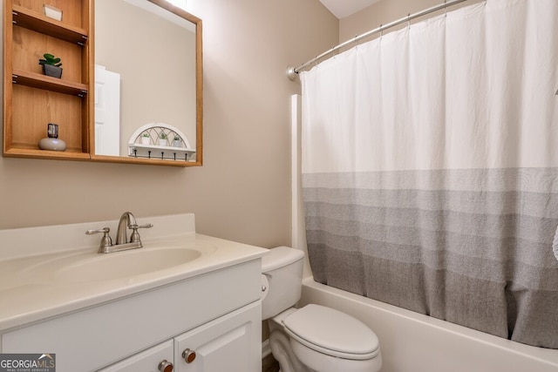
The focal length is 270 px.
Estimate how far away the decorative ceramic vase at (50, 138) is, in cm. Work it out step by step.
Edges: (38, 144), (66, 144)
True span ≈ 9.5 cm
Apparent span = 66 - 38 = 28 px
Depth = focal length · true span / apparent span = 270 · 9.5 / 28 = 91.6 cm
